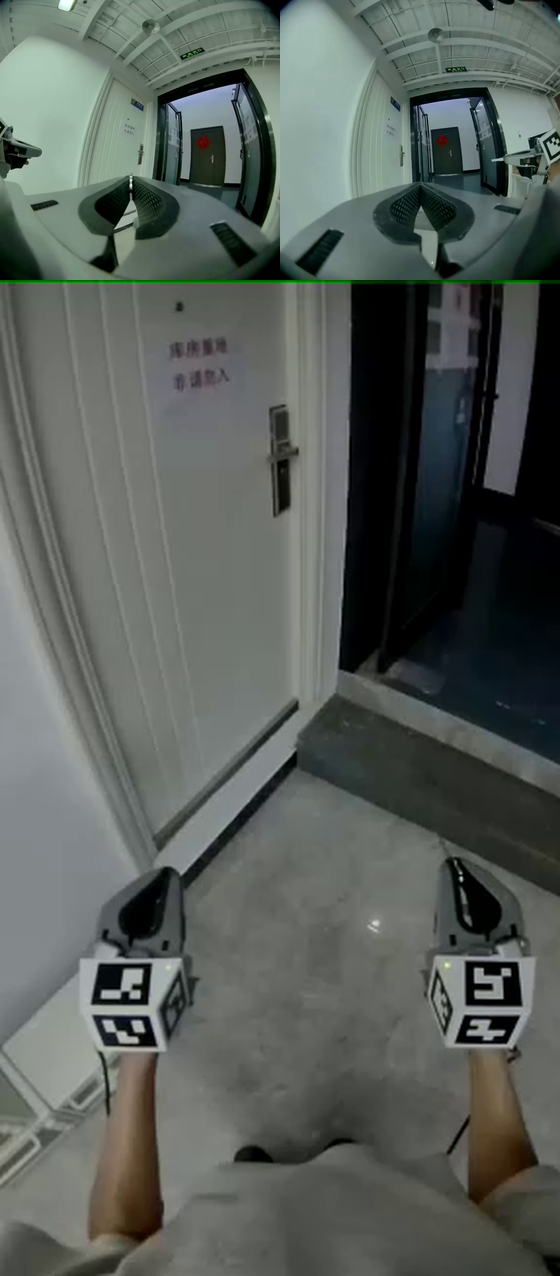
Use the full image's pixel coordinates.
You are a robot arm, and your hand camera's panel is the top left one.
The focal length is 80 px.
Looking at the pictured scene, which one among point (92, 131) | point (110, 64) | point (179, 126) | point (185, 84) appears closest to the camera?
point (92, 131)

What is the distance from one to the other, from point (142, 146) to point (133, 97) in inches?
29.70

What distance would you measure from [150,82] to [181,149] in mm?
1559

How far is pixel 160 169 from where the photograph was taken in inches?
53.74

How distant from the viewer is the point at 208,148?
2719mm

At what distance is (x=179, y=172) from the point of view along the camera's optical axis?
1732 mm

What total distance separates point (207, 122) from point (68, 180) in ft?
13.636

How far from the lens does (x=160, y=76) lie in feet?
3.746

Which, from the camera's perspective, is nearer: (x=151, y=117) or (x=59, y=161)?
(x=59, y=161)

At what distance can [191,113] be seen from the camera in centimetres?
327.9

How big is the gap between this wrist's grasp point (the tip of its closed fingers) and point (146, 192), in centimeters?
3.7

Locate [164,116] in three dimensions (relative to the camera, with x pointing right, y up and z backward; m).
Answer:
(0.500, 0.460, -1.596)

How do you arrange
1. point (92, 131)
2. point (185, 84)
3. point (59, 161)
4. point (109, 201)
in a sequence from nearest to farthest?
point (109, 201), point (59, 161), point (92, 131), point (185, 84)

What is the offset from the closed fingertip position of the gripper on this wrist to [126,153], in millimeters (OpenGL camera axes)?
(-145, -122, -933)

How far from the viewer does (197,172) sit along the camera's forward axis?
283.5 centimetres

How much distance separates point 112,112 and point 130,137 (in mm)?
395

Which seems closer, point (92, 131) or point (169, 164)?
point (92, 131)

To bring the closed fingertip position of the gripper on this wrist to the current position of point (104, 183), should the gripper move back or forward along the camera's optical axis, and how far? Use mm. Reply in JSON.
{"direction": "back", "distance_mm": 26}

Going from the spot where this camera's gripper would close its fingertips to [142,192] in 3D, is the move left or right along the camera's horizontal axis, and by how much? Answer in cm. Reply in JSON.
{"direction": "right", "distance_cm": 2.0}

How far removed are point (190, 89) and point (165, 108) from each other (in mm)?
594

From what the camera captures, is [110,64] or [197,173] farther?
[197,173]

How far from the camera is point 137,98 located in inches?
47.94

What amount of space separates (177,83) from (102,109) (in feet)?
4.735

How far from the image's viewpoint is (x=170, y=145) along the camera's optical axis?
1551 millimetres

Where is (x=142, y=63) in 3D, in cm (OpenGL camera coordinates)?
(7.0, 127.8, -109.0)

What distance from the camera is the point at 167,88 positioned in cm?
147.1

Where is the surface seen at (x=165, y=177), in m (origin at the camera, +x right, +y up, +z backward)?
(0.461, -0.677, -1.393)
